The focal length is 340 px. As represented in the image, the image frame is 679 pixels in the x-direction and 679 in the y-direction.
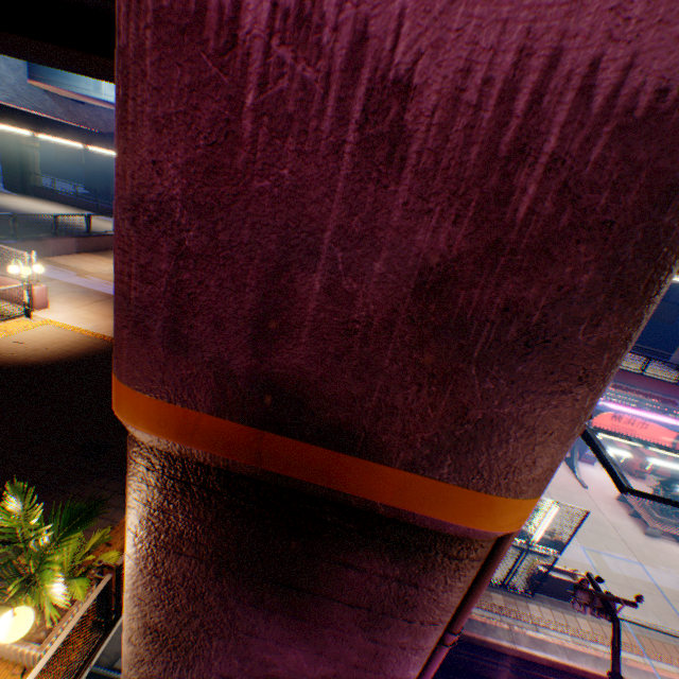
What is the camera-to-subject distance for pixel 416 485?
91.2 inches

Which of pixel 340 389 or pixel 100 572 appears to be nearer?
pixel 340 389

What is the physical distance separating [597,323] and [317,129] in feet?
5.86

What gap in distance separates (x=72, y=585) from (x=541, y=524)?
14232mm

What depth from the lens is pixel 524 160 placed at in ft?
5.30

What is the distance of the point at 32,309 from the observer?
511 inches

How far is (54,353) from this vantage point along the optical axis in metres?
10.8

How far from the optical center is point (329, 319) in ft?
6.55

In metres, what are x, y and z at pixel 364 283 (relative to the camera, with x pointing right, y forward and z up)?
(0.14, 1.90, 0.31)

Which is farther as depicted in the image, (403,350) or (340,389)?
(340,389)

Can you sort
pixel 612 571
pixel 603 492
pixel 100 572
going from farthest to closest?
pixel 603 492, pixel 612 571, pixel 100 572

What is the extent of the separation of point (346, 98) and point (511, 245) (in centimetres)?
109

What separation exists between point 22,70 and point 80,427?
11099 millimetres

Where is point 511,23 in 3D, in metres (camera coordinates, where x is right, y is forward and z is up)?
(0.74, 1.46, 1.35)

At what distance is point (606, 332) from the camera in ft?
6.12

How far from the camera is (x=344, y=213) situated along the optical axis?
1.79 m

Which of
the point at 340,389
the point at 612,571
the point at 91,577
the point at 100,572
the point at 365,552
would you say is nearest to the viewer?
the point at 340,389

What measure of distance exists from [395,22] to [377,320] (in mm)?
1373

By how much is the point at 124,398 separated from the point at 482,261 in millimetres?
2527

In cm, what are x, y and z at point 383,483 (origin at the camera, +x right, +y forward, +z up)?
(30, 234, -99)

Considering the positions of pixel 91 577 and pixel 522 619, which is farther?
pixel 522 619

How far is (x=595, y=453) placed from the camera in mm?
12633

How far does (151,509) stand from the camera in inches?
110
